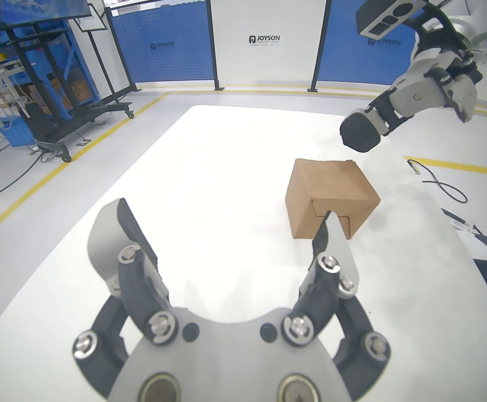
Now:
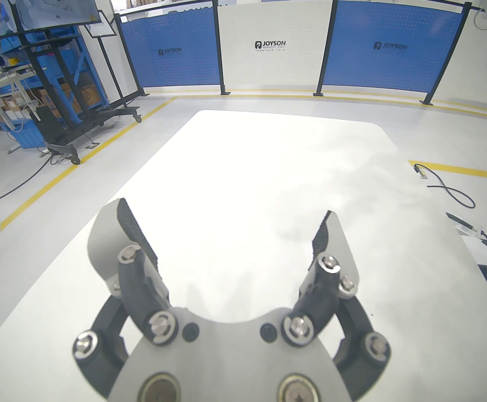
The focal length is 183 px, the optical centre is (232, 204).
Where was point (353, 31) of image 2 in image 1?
[347, 26]
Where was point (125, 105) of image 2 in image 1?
[117, 101]
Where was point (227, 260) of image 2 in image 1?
[225, 261]
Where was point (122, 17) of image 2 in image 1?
[113, 11]
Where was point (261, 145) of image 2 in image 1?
[257, 142]
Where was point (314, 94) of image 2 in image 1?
[308, 90]
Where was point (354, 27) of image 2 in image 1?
[349, 23]
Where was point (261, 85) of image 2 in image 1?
[255, 80]
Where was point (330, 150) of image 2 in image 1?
[326, 147]
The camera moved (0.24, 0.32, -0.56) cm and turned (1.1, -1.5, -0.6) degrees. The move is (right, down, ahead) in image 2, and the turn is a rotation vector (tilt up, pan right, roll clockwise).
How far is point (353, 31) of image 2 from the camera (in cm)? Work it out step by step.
Same point in image 1: (347, 26)
Lens distortion: too large to triangulate
Depth by eye ≈ 201.5 cm
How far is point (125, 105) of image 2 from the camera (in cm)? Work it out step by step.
Same point in image 1: (117, 101)
Lens distortion: too large to triangulate
Depth by eye ≈ 269.7 cm
